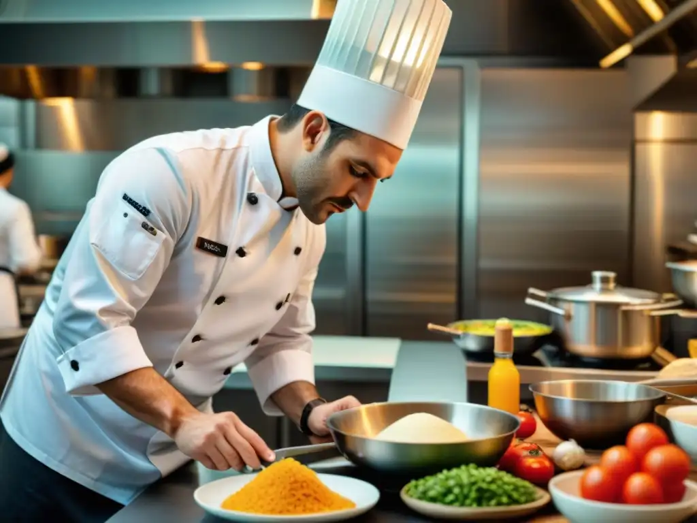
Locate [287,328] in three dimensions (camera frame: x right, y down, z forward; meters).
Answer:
(-0.14, 0.15, 2.04)

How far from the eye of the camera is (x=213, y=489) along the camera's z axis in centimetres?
140

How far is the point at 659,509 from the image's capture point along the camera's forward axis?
1.20m

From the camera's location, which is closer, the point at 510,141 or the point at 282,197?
the point at 282,197

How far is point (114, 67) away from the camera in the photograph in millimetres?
4332

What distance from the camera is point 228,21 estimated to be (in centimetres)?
382

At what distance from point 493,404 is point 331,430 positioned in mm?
479

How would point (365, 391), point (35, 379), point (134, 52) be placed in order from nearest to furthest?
1. point (35, 379)
2. point (365, 391)
3. point (134, 52)

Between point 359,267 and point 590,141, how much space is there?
1271 millimetres

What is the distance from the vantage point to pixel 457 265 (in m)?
4.46

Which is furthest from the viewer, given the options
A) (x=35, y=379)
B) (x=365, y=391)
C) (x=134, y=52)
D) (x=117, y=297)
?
(x=134, y=52)

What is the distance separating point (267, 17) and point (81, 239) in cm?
214

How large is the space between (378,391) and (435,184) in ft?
5.50

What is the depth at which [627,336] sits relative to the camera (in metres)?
2.60

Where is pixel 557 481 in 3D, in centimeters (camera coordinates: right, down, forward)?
(30, 32, 132)

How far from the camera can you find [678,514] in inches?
47.6

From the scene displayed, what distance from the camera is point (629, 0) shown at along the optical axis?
3.17 metres

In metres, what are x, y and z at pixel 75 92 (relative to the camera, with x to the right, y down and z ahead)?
(-1.45, -0.90, 4.81)

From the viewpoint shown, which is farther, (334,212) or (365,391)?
(365,391)

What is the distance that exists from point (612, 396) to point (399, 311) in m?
2.80

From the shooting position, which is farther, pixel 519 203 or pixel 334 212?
pixel 519 203

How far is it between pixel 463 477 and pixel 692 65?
225 centimetres

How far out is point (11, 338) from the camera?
3682mm
